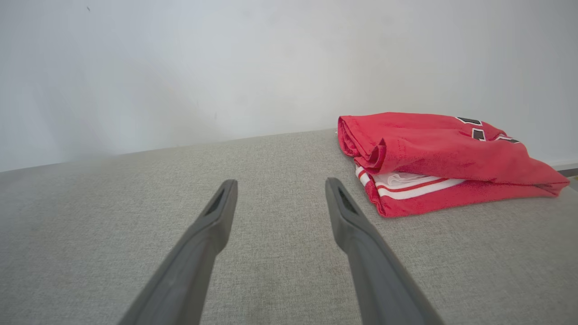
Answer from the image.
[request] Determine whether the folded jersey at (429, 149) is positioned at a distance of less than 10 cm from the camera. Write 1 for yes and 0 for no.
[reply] 0
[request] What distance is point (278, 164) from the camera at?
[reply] 29.0 cm.
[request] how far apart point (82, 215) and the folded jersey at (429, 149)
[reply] 36.7 cm.
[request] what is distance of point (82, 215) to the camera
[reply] 24.1 cm.
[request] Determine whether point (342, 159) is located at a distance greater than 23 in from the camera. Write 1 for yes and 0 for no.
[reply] 0
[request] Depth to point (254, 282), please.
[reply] 16.3 cm.
